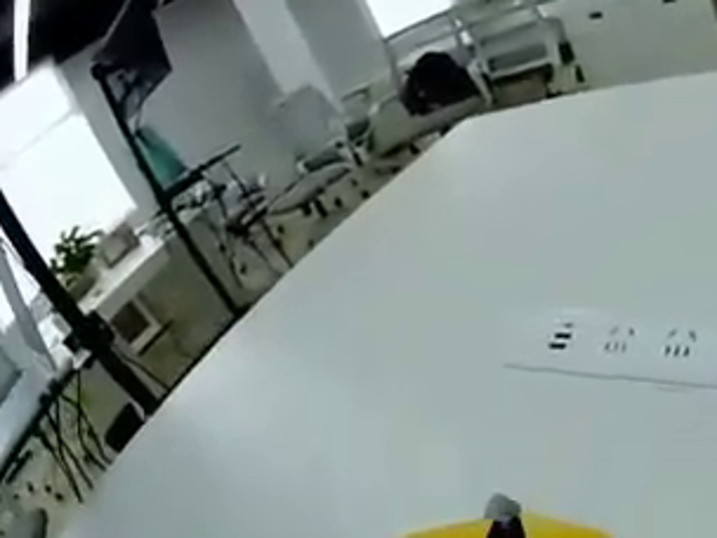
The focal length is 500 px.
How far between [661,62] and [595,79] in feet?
1.283

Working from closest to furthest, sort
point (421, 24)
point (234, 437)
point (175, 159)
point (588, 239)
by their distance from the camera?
point (588, 239) → point (234, 437) → point (175, 159) → point (421, 24)

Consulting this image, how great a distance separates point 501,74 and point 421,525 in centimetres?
269.1

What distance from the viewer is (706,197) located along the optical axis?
0.359 metres

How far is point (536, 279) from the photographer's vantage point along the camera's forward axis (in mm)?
402

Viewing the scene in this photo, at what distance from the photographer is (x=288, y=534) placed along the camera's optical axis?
31.5 cm

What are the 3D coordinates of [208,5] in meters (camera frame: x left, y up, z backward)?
(1.678, 2.617, -4.455)

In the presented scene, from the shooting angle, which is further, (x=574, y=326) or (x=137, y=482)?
(x=137, y=482)

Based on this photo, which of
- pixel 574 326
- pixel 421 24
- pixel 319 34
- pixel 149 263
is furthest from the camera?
pixel 319 34

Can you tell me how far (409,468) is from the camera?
1.008 feet

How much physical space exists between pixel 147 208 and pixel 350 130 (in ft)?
7.021

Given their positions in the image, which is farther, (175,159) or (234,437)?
(175,159)

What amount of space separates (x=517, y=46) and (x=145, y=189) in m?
3.495

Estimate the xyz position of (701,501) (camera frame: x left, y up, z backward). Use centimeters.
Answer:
(-15.4, -11.0, -17.4)

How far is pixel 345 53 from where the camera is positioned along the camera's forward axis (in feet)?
13.526

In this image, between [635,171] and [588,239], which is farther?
[635,171]

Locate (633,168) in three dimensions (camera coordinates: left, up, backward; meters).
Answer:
(-0.288, 0.113, -0.470)

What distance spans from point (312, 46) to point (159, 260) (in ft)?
8.782

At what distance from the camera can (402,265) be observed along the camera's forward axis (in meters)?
0.561

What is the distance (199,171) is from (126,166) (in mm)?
3112

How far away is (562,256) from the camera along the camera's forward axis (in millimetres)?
408

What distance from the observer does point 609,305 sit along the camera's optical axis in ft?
1.063

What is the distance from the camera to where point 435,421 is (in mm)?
331
